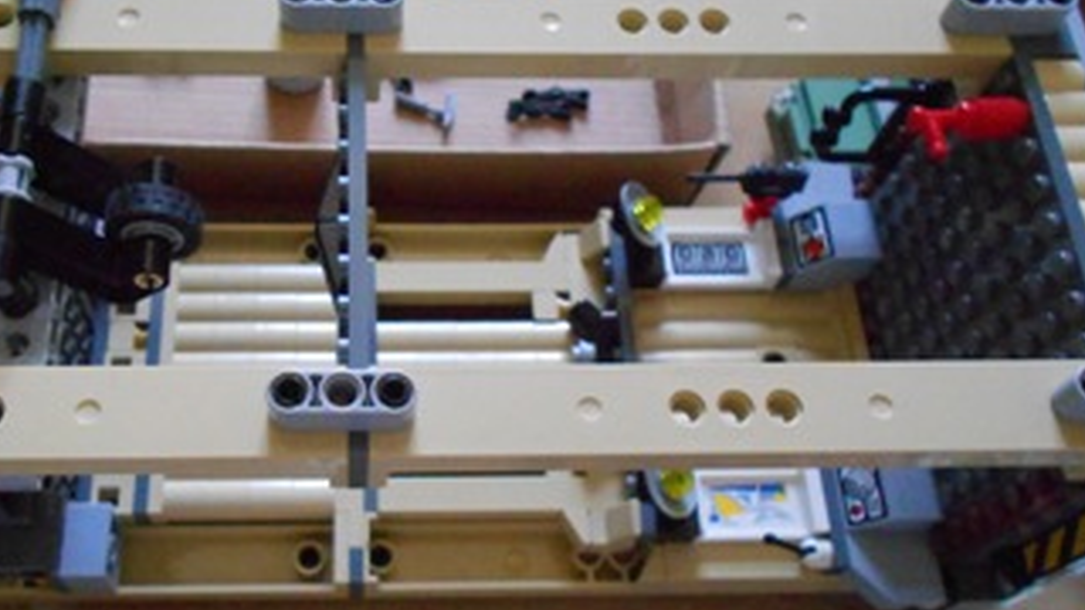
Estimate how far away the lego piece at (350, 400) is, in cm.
17.9
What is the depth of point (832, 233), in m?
0.28
